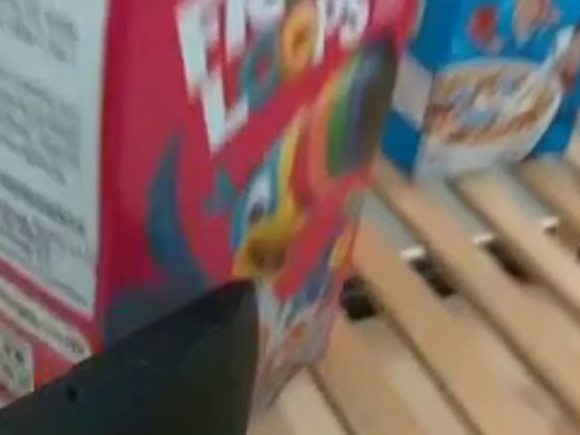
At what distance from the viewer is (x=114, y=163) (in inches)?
3.62

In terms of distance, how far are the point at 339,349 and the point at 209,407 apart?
0.103 metres

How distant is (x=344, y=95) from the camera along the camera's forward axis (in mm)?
129

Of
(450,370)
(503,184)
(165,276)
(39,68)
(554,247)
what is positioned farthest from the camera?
(503,184)

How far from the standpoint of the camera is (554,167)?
0.895 ft

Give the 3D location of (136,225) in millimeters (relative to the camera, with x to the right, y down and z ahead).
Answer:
(-19, 1, 101)

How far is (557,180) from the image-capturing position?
0.267m

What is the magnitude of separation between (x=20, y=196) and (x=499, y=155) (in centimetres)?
19.0

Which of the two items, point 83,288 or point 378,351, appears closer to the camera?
point 83,288

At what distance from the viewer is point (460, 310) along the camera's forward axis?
0.216m

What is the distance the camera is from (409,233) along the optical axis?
238mm

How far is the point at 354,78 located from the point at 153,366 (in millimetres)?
65

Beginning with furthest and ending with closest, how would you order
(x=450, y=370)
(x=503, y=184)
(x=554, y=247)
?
1. (x=503, y=184)
2. (x=554, y=247)
3. (x=450, y=370)

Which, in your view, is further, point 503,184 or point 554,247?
point 503,184

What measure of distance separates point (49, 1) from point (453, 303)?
0.158 metres

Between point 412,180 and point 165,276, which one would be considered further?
point 412,180

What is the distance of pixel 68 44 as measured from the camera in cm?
8.7

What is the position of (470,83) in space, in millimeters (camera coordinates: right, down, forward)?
(55, -41, 233)

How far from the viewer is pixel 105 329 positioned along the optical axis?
0.108 metres

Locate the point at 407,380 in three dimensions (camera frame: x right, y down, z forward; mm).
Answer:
(29, 39, 190)

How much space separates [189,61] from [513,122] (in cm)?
18.2

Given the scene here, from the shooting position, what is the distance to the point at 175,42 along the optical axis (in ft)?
0.292
